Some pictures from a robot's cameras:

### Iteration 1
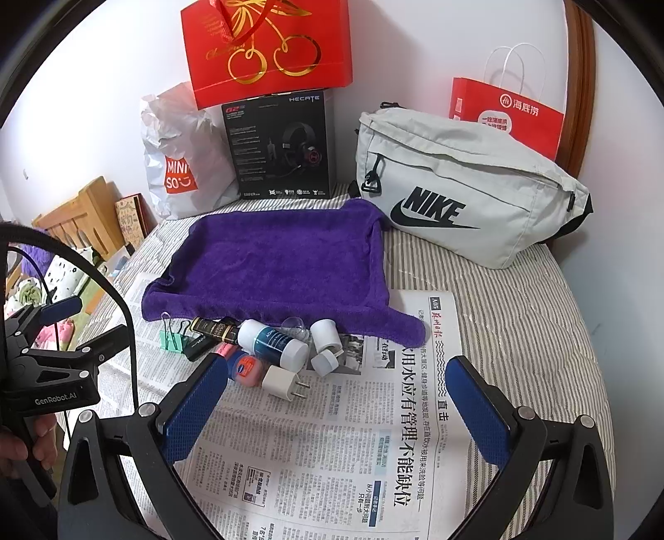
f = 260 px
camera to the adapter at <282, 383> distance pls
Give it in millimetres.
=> 234 mm
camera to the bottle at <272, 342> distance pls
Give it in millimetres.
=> 255 mm

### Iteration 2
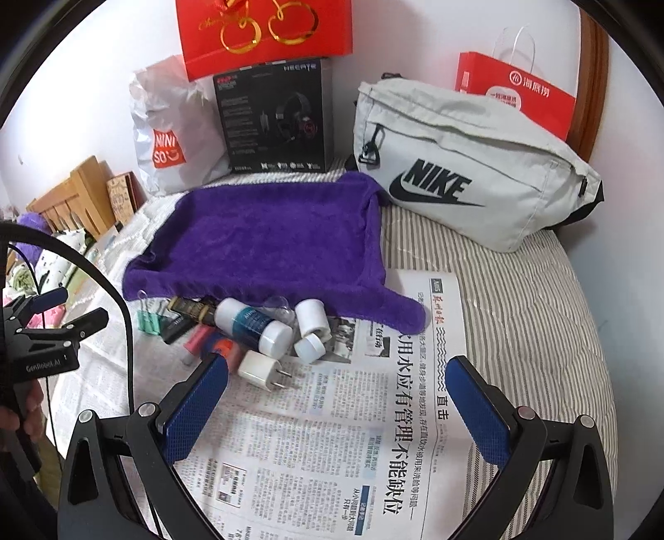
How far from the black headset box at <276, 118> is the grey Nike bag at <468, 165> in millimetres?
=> 341 mm
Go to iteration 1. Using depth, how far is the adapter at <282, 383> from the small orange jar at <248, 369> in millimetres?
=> 45 mm
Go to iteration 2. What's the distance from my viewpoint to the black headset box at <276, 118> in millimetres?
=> 392 mm
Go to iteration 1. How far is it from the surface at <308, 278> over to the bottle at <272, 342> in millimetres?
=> 127 mm
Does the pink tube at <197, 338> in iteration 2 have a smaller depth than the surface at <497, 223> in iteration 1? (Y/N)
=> Y
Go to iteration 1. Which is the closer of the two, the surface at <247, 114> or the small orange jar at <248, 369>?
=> The small orange jar at <248, 369>
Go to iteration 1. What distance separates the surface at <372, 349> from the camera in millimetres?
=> 283 mm
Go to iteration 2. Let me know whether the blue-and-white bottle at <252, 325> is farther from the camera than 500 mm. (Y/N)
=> N
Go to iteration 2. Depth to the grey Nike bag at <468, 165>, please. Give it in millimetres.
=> 280 mm
